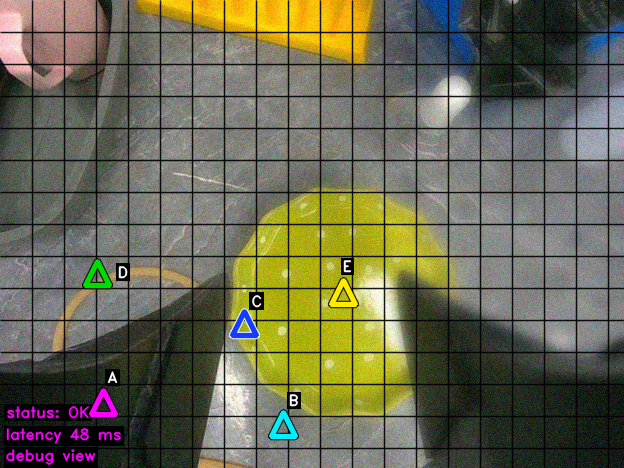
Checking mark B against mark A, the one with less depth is mark A.
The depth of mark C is 317 millimeters.
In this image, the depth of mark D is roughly 328 millimeters.
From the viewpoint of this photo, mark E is 339 millimeters away.
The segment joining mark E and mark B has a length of 123 millimeters.
